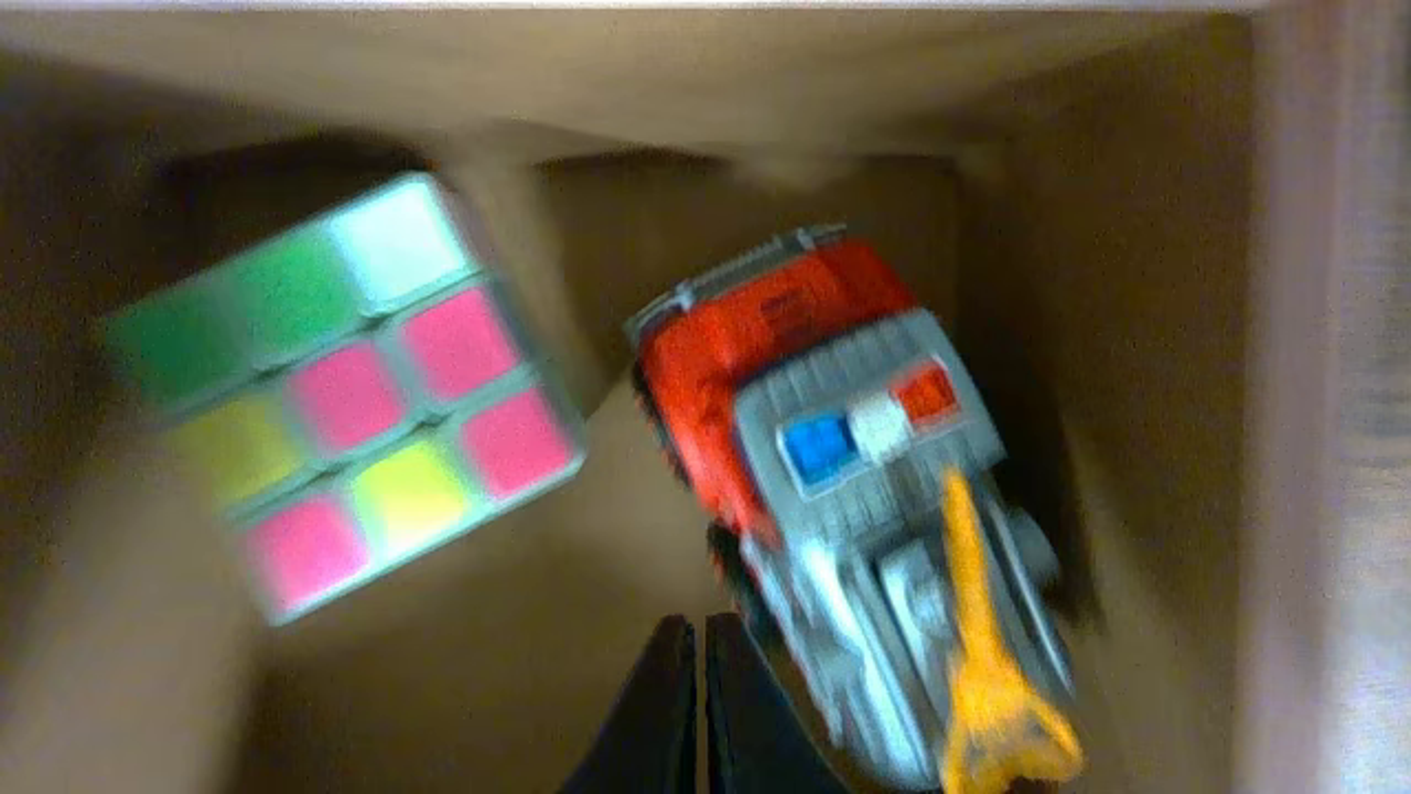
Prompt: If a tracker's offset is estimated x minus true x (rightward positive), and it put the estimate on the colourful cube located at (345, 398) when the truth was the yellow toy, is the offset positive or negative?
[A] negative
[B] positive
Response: A

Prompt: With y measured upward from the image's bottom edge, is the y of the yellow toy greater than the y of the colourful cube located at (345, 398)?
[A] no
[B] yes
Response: A

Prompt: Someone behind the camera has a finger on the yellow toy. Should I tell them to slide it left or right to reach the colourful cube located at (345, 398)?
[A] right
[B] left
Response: B

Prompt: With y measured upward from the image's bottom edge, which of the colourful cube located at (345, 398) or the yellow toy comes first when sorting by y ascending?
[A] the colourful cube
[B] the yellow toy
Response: B

